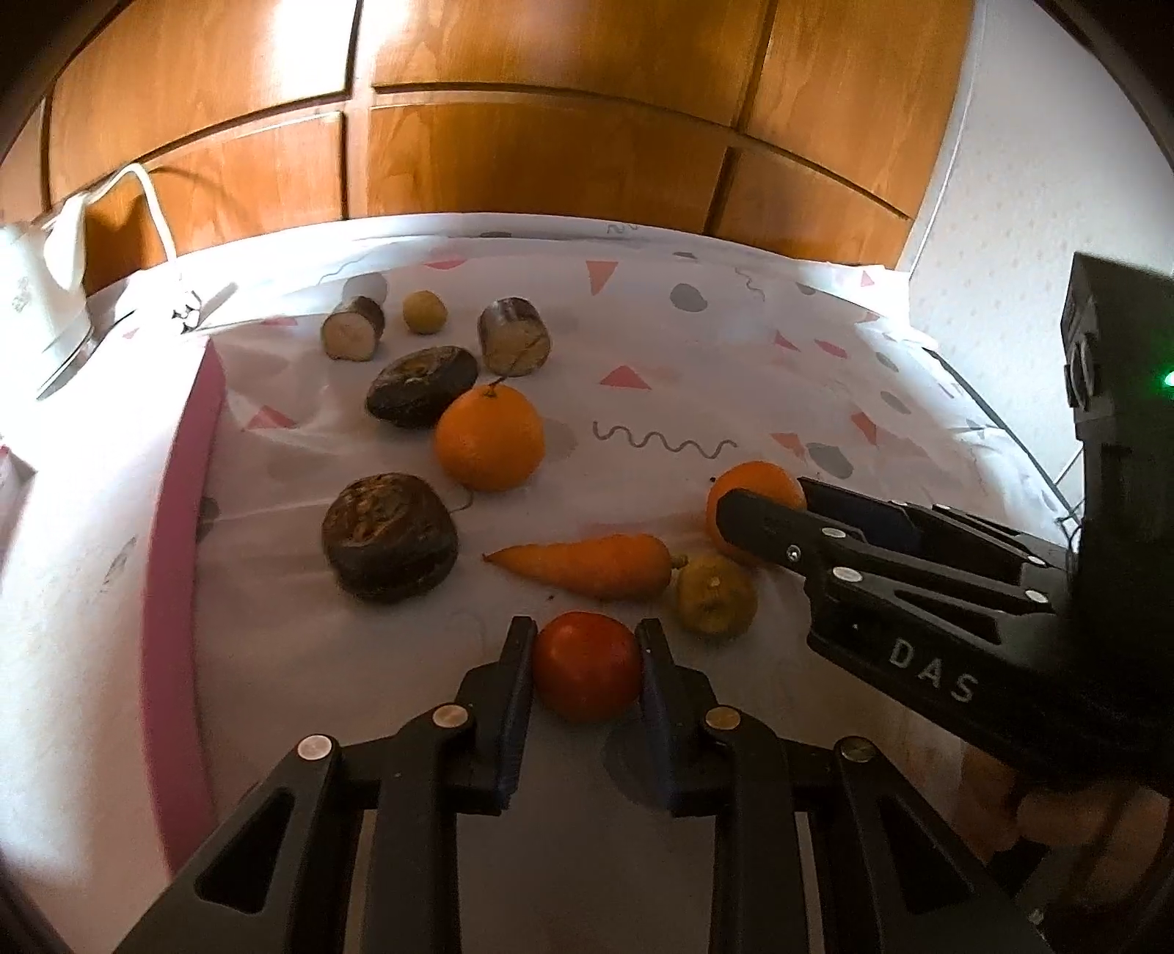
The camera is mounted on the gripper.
[request] What is the length of the carrot seen at 621,564 at its widest or tallest, whichever is longer?
(a) 5.6 cm (b) 11.2 cm
[reply] a
[request] What gripper opening do I need for the carrot seen at 621,564? [centimetres]
[reply] 1.7 cm
[request] Can you measure the carrot seen at 621,564 to the red tomato seen at 585,654?
(a) 4.0 cm (b) 0.9 cm (c) 1.9 cm (d) 0.5 cm
[reply] a
[request] Which one is more distant from the lens: the carrot seen at 621,564 or the red tomato seen at 585,654?
(a) the carrot (b) the red tomato
[reply] a
